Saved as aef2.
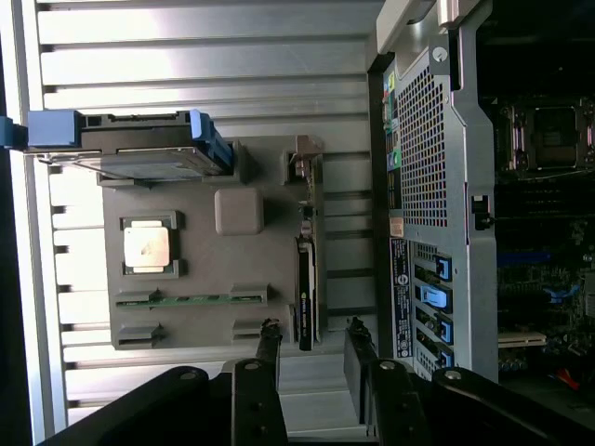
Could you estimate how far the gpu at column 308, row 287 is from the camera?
29.4cm
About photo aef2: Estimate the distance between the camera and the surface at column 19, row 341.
37.3cm
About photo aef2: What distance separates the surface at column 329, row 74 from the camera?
37.0cm
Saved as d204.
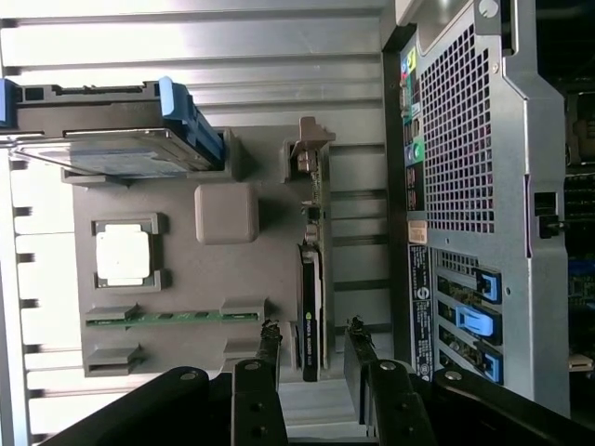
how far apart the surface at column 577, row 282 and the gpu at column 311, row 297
24.2cm
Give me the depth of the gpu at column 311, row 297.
24.1cm
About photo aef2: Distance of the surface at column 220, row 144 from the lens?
26.8cm
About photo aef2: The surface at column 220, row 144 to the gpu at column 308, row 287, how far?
13.0cm
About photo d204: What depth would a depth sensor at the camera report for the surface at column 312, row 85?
31.9cm
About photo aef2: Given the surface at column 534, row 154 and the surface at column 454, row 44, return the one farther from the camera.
The surface at column 534, row 154
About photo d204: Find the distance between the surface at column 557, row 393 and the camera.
15.7cm
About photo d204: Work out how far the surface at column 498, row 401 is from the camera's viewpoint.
8.7cm
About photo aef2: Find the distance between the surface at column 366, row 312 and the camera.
37.7cm
